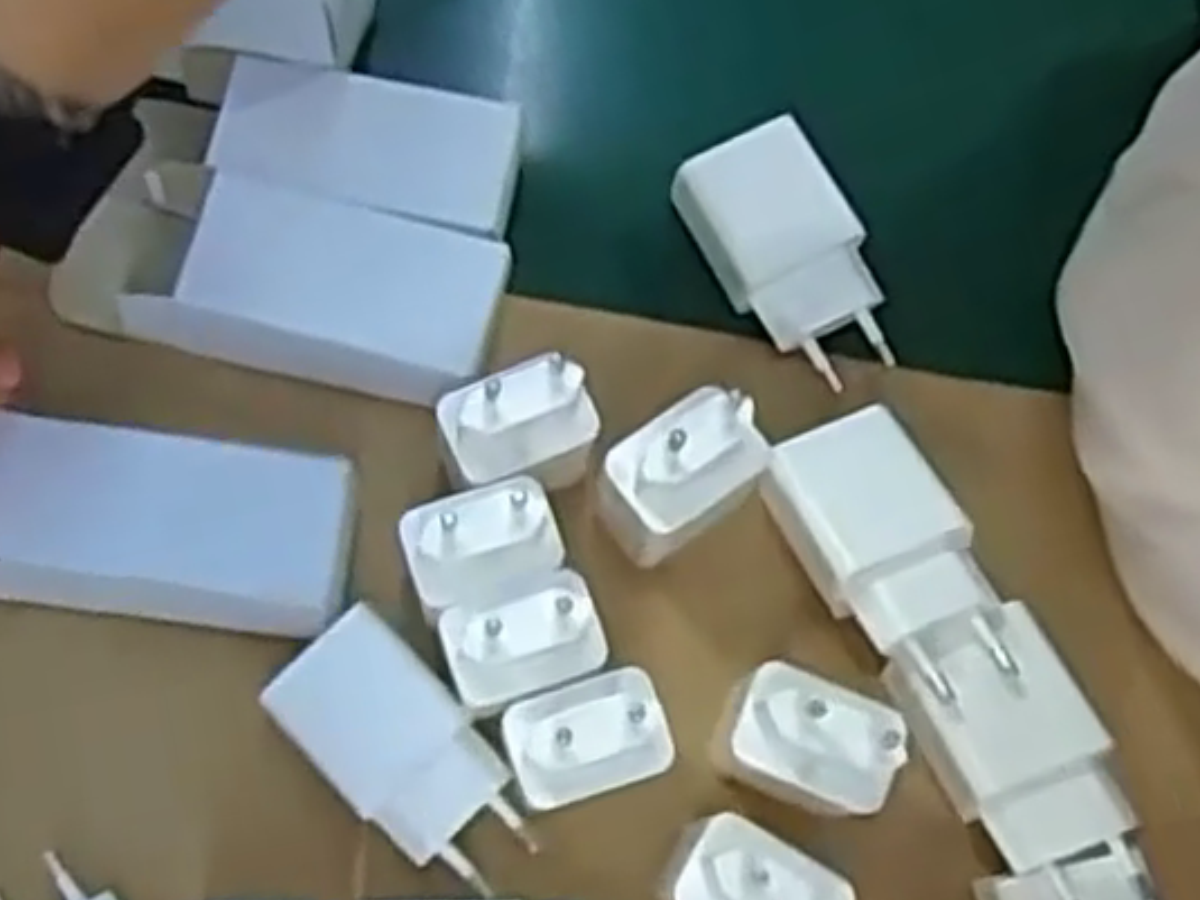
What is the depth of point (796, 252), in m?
0.435
